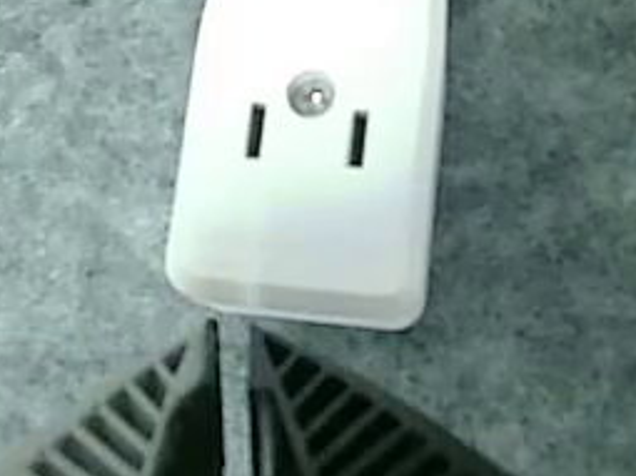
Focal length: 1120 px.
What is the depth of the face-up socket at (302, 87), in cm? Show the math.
Real size ≈ 3.0 cm
Endpoints: (193, 75), (443, 103)
Size in the image = sqrt((443 - 193)^2 + (103 - 75)^2) = 252 px
Distance = focal length * real size / size in the image = 1120 * 3.0 / 252 = 13.3 cm
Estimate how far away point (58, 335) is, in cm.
15.4
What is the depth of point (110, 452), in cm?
10.0
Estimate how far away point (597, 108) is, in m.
0.15
